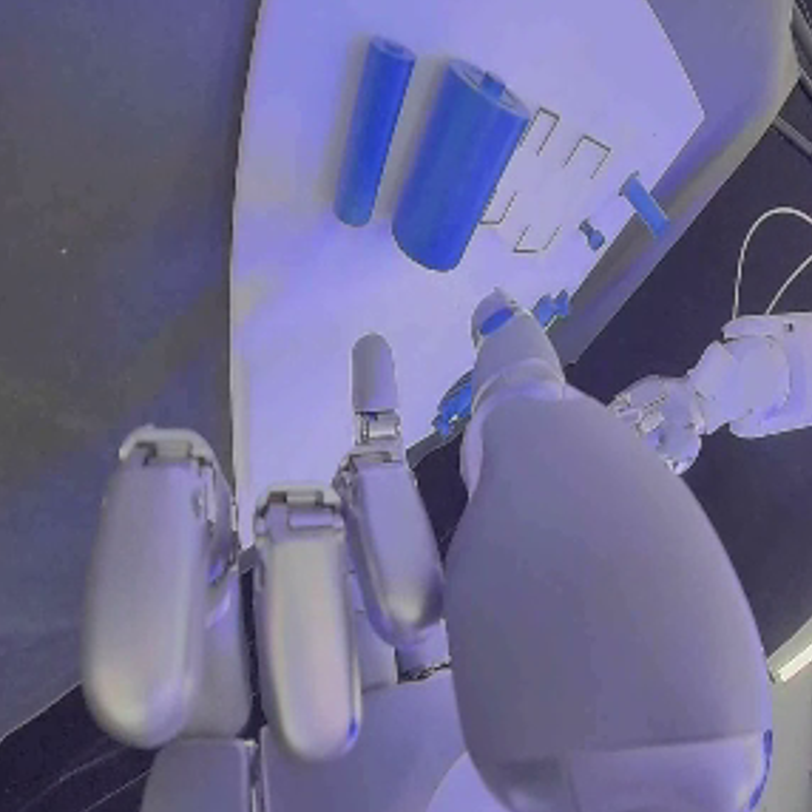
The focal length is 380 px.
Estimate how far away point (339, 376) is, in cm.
21.2
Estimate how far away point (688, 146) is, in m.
0.29
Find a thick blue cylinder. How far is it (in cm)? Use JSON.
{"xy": [387, 66], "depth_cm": 8.3}
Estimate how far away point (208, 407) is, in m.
0.16
